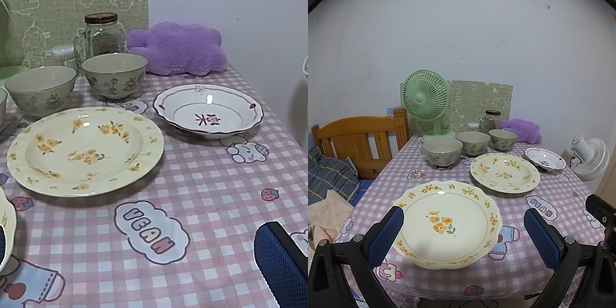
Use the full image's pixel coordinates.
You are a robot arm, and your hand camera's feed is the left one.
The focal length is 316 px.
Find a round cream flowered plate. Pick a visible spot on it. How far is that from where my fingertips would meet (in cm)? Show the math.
Where the fingertips would meet: at (131, 222), depth ≈ 12.9 cm
Round cream flowered plate: at (85, 151), depth ≈ 44.2 cm
Forward = object depth - fingertip depth = 44.2 - 12.9 = 31.3 cm
Right of the fingertips ≈ -6.3 cm
Down from the fingertips ≈ -1.5 cm
Distance = √(forward² + right² + down²) = √(31.3² + (-6.3)² + (-1.5)²) = 32.0 cm
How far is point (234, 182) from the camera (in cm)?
37.9
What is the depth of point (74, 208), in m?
0.35
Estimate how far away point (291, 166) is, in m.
0.39
